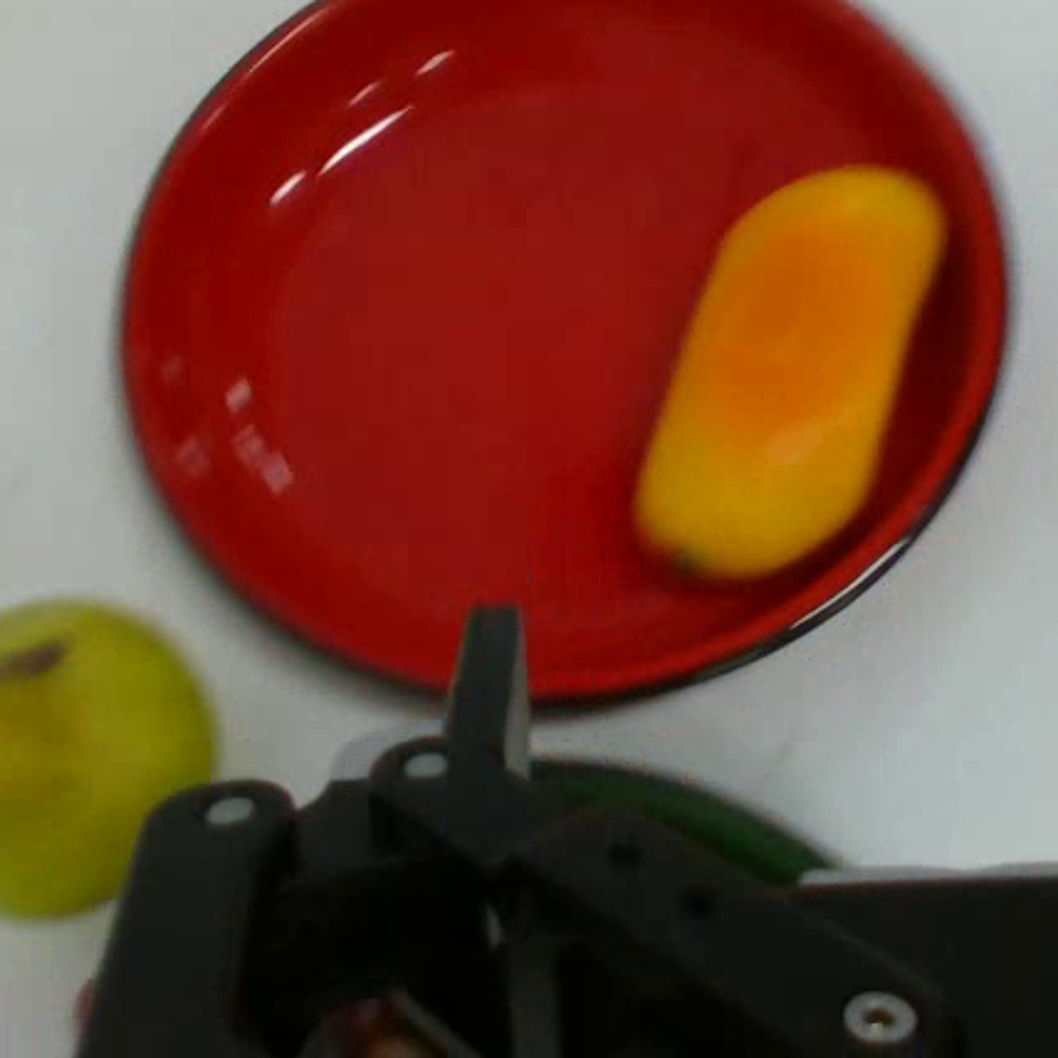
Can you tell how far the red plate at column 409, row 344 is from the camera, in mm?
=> It's about 435 mm away.
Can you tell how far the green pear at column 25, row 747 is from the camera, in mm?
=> It's about 346 mm away.
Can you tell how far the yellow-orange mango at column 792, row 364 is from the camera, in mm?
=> It's about 367 mm away.
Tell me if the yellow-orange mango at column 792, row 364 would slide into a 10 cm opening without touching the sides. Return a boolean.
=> True
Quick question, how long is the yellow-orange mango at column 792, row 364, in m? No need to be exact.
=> Roughly 0.12 m.
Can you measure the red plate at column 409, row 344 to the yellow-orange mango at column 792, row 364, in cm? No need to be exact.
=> It comes to 12 cm.
